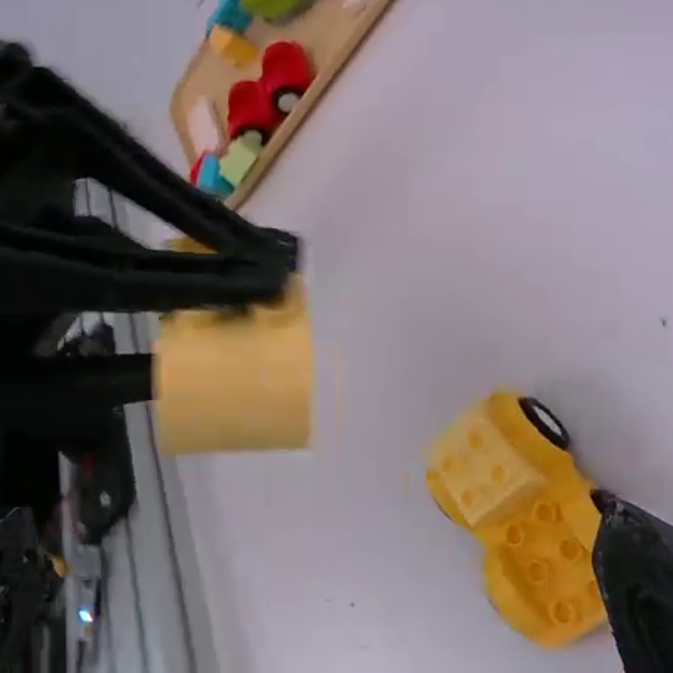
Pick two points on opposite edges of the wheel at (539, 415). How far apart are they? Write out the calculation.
Real size ≈ 2.7 cm
Edges: (522, 398), (569, 445)
Size in pixels = √((569 − 522)² + (445 − 398)²) = 66 px
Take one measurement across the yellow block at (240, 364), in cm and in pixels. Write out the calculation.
Real size ≈ 3.2 cm
Edges: (154, 368), (311, 361)
Size in pixels = √((311 − 154)² + (368 − 361)²) = 157 px
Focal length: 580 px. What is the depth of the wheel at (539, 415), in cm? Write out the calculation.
Depth = focal length × real size ÷ size in pixels = 580 × 2.7 ÷ 66 = 23.7 cm
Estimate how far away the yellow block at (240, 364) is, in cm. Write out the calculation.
Depth = focal length × real size ÷ size in pixels = 580 × 3.2 ÷ 157 = 11.8 cm
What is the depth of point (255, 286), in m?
0.118
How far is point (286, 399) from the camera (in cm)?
12.0
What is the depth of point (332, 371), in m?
0.369
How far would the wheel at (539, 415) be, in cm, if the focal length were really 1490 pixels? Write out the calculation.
Depth = focal length × real size ÷ size in pixels = 1490 × 2.7 ÷ 66 = 61.0 cm
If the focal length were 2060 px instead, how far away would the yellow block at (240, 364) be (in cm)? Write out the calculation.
Depth = focal length × real size ÷ size in pixels = 2060 × 3.2 ÷ 157 = 42.0 cm
